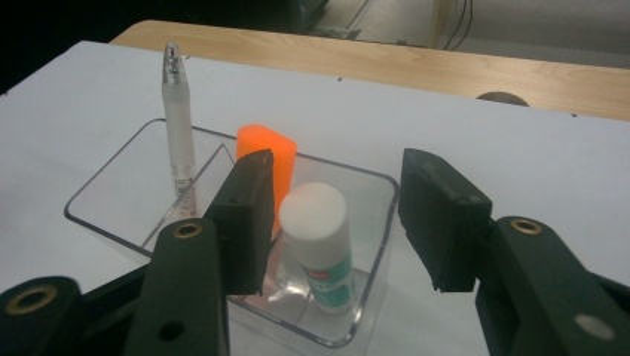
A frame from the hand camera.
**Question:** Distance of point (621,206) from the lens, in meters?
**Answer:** 0.206 meters

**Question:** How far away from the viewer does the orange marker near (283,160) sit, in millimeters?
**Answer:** 124 millimeters

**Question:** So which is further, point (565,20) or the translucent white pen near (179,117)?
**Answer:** point (565,20)

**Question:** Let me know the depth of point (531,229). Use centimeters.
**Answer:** 7.1 centimeters

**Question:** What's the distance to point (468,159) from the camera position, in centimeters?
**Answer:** 24.6 centimeters

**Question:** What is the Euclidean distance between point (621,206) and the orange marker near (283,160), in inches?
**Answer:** 8.9 inches

